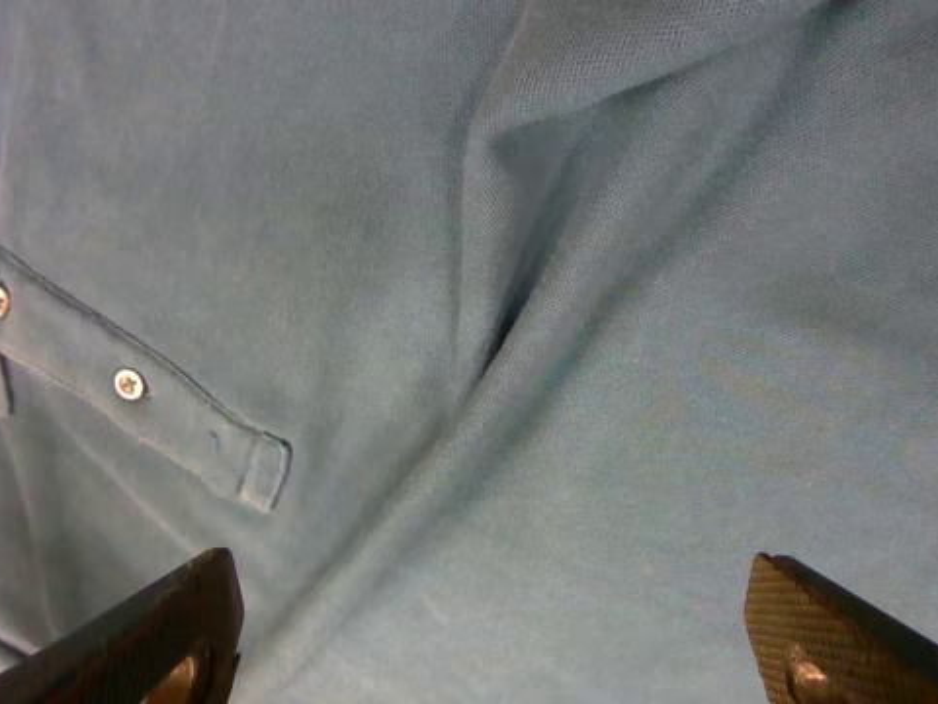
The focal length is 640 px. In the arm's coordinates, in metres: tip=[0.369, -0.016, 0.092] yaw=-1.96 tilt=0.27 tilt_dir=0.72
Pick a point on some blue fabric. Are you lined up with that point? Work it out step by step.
Blue fabric: pixel (638, 284)
Going straight down, the gripper lands at: (594, 364)
Gap right in the image: about 0.011 m
Gap up in the image: about 0.025 m
Image right, in the arm's axes = (cos(yaw), sin(yaw)) = (cos(-1.96), sin(-1.96)) = (-0.379, -0.925)
Image up, in the arm's axes = (-sin(yaw), cos(yaw)) = (0.925, -0.379)
Move = gap right * image right + gap up * image up = 0.011 * (-0.379, -0.925) + 0.025 * (0.925, -0.379) = (0.019, -0.020) m
Target = tip + move = (0.369, -0.016) + (0.019, -0.020) = (0.388, -0.036) m
Distance to move = sqrt(0.019^2 + (-0.020)^2) = 0.028 m
Lined up (within 0.02 m)? 0.028 >= 0.02, so no
